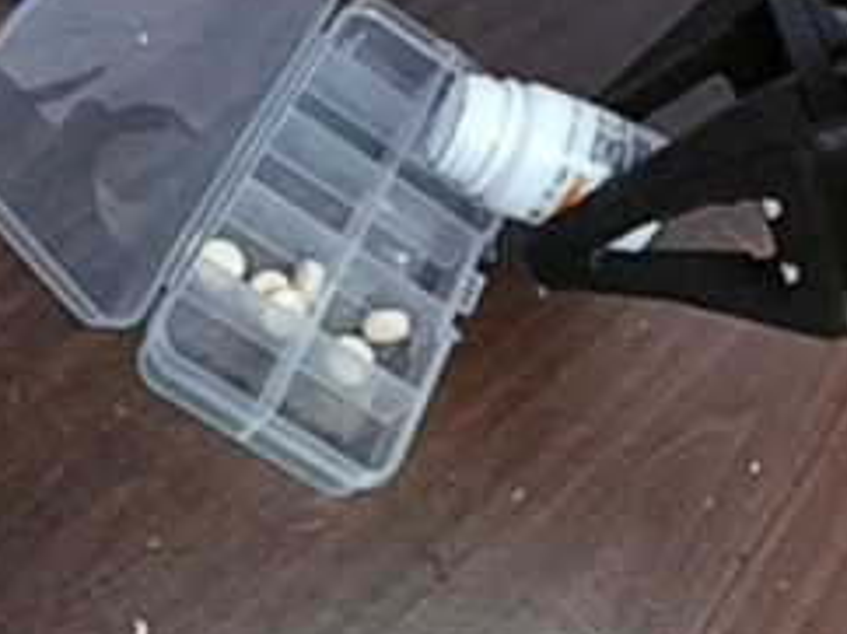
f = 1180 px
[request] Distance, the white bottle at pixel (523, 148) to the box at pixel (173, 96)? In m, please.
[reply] 0.083 m.
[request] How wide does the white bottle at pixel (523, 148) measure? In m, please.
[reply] 0.040 m.
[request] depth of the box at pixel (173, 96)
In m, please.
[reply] 0.265 m.
